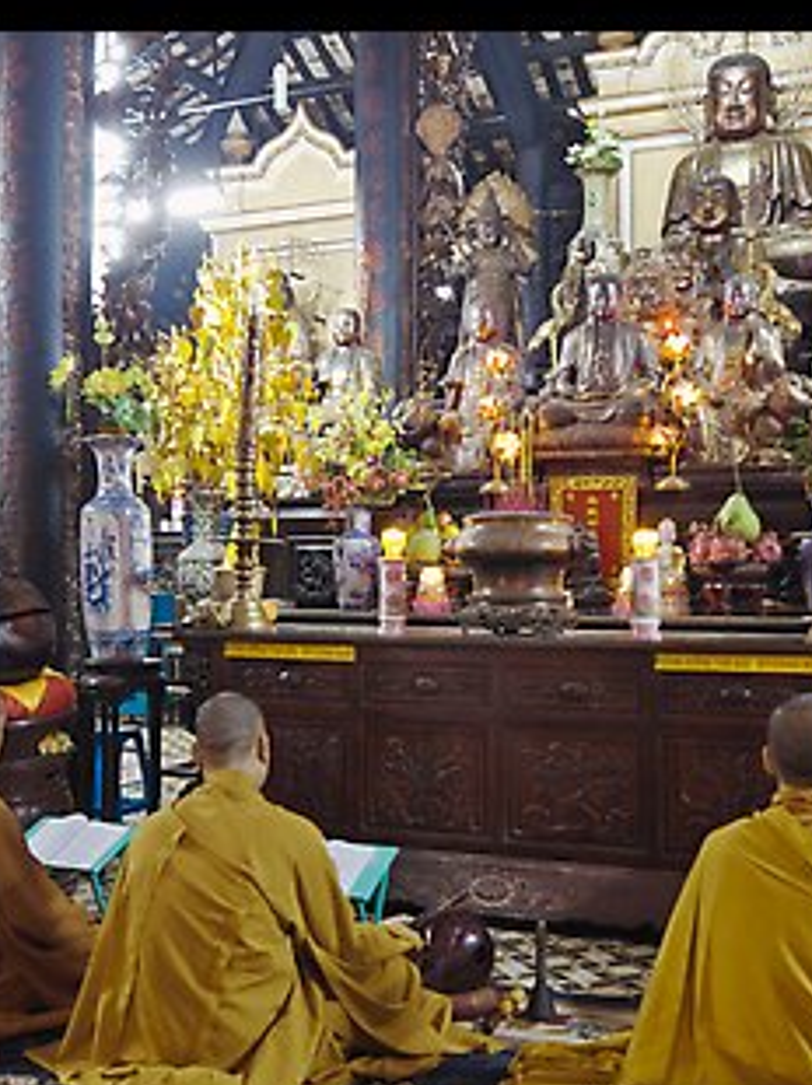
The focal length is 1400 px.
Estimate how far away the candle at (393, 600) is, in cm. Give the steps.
Opposite edges: (394, 558), (393, 634)
True size ≈ 27.9 cm
Apparent size = √((394 - 393)² + (634 - 558)²) = 76 px
Distance from the camera = focal length × true size / apparent size = 1400 × 27.9 / 76 = 513.9 cm
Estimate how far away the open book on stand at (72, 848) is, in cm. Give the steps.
Opposite edges: (26, 837), (125, 847)
True size ≈ 33.7 cm
Apparent size = √((125 - 26)² + (847 - 837)²) = 100 px
Distance from the camera = focal length × true size / apparent size = 1400 × 33.7 / 100 = 471.8 cm
